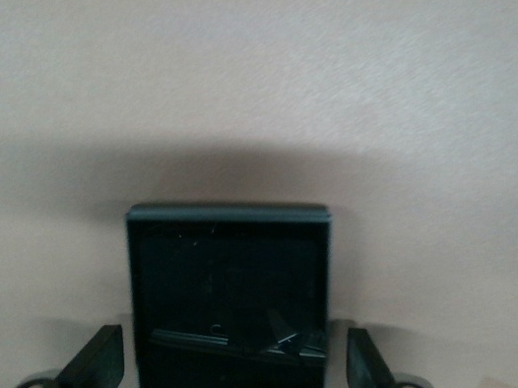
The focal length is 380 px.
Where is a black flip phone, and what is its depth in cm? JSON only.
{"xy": [228, 279], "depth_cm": 13.2}
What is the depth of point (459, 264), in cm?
14.4
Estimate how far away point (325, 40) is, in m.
0.14
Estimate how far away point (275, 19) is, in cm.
13.4
